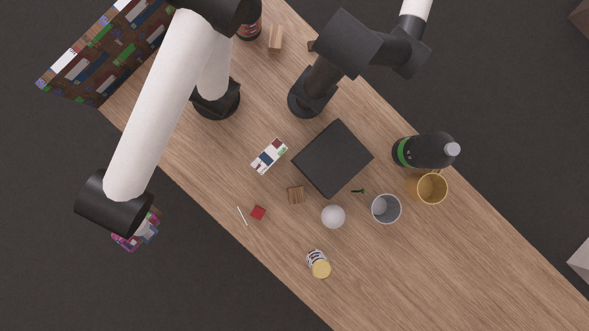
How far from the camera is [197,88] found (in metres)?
1.068

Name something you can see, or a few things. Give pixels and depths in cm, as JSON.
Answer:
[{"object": "cube", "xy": [296, 195], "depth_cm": 120.4}, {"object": "box", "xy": [269, 156], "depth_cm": 107.2}, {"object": "block", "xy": [275, 39], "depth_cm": 118.8}, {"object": "ball", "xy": [332, 216], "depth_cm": 119.0}]

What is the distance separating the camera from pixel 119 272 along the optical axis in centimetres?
200.2

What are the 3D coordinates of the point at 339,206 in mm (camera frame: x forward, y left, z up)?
(1217, -123, -112)

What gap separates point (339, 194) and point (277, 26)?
1.601 feet

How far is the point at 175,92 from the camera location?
72.7cm

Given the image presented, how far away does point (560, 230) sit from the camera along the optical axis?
216.3 cm

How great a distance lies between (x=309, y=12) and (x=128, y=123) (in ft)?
4.873

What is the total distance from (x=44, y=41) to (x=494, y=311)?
206.2cm

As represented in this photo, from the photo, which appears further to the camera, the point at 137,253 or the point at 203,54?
the point at 137,253

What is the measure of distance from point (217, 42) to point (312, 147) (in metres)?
0.458

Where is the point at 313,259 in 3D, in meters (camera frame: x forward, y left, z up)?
(1.149, -0.050, -0.241)

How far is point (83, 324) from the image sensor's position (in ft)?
6.531

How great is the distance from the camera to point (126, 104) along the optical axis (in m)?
1.211

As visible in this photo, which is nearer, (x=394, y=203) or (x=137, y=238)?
(x=137, y=238)

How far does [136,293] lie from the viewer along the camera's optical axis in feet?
6.587

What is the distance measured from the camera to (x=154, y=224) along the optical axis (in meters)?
1.110
